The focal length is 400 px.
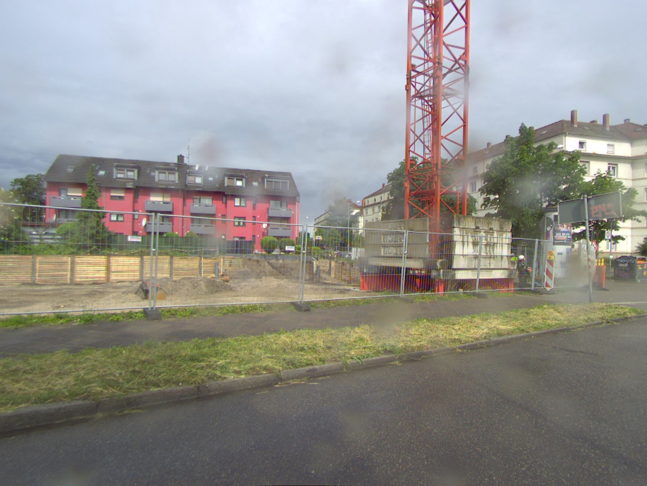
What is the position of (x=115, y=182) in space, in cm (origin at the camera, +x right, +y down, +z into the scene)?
(-2734, -764, 5095)

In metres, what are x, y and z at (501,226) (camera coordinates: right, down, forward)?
(7.75, -0.70, 17.84)

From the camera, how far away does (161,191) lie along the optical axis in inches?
2129

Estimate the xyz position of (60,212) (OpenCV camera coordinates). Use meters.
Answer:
(-34.59, -3.78, 50.61)

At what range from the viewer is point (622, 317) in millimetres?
9887

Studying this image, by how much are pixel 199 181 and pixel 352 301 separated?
167ft

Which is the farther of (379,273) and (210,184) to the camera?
(210,184)

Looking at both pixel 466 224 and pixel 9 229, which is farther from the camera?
pixel 9 229

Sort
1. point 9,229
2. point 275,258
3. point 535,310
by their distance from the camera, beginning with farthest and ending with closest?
point 275,258, point 9,229, point 535,310

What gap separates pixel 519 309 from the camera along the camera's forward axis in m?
9.97

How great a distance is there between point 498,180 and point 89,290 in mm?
28927

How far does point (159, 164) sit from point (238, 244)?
57.9ft

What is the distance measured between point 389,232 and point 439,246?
3660 mm

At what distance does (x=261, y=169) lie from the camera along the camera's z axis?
64.0m

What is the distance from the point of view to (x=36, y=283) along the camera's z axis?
32.0m

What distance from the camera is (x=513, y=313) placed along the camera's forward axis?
939cm

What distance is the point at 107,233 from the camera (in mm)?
41678

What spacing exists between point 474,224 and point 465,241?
3.39 ft

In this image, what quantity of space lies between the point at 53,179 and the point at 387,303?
180 feet

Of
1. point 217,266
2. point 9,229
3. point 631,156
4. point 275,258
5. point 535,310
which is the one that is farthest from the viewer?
point 631,156

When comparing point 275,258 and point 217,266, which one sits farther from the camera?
point 275,258

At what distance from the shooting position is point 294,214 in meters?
61.0

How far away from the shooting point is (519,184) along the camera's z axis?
24647 mm
